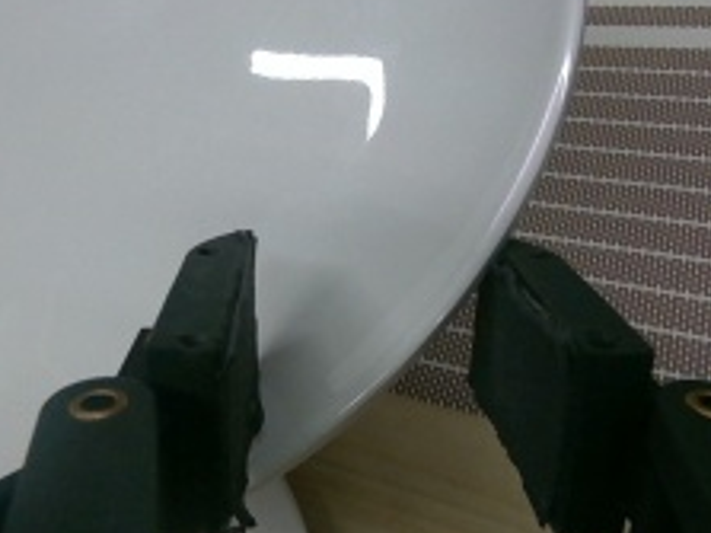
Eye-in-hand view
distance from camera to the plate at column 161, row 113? Looks like 16.0 cm.
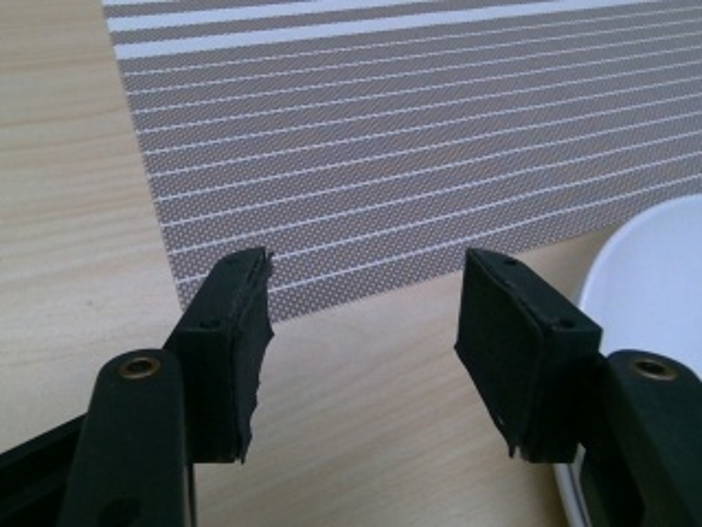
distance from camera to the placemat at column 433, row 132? Looks like 23.1 cm.
